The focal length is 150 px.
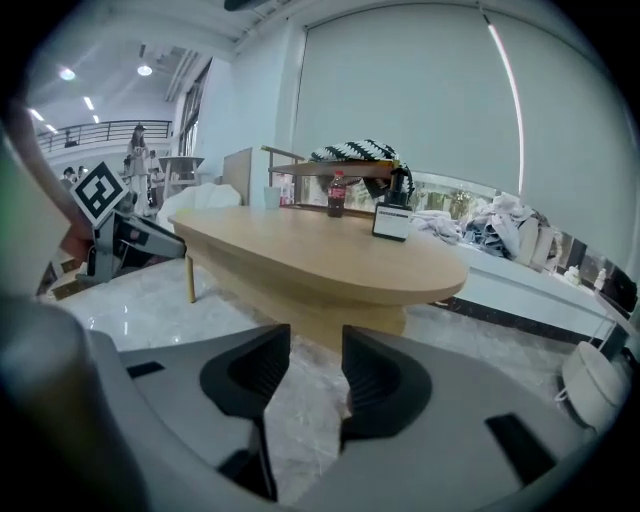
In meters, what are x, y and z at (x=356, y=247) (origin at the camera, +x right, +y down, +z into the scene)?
(0.057, -0.008, 0.215)

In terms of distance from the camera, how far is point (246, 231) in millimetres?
264

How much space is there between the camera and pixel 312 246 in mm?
204

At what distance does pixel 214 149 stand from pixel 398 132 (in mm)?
2283

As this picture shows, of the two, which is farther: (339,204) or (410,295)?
(339,204)

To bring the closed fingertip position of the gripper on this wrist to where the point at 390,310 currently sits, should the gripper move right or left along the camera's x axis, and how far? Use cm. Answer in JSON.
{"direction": "right", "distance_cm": 7.9}

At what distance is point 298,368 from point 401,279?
1.626 ft

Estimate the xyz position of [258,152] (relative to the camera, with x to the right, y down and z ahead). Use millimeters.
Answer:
(-545, -935, 1200)

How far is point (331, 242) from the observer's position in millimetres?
227

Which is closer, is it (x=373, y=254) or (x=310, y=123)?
(x=373, y=254)

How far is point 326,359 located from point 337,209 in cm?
53.4

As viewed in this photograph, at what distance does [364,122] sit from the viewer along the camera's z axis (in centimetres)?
84.8

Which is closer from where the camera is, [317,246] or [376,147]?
[317,246]

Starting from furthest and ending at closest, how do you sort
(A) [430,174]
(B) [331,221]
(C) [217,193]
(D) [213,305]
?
(C) [217,193] → (A) [430,174] → (D) [213,305] → (B) [331,221]

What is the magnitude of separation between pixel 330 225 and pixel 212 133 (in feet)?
8.70

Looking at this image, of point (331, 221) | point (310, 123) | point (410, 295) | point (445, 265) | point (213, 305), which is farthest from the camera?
point (310, 123)

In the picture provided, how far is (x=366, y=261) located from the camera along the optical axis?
0.549 ft

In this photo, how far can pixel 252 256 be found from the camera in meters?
0.17

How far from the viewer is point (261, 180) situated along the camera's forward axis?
126.6 cm

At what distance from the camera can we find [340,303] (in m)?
0.15

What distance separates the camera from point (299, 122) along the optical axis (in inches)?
43.82

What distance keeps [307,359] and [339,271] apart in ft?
1.61

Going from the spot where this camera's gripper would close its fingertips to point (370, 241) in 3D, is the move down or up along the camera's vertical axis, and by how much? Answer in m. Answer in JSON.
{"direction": "up", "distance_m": 0.074}

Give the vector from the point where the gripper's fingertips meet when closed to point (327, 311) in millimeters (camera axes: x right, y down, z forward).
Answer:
(18, 13, 58)

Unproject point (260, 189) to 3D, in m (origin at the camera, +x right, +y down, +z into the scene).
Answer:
(-0.529, -0.594, 1.300)

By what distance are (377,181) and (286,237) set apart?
29.83 inches

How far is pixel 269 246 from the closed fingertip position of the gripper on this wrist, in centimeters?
11.9
